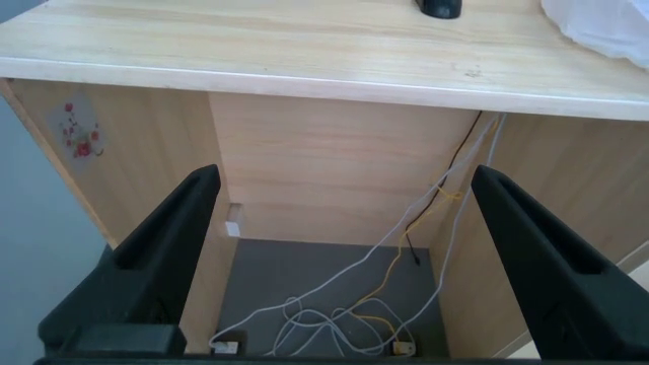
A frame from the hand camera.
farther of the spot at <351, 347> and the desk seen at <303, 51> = the spot at <351, 347>
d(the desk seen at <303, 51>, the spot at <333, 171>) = 75.7 cm
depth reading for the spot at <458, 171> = 103.9 cm
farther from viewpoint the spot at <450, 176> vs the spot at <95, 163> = the spot at <450, 176>
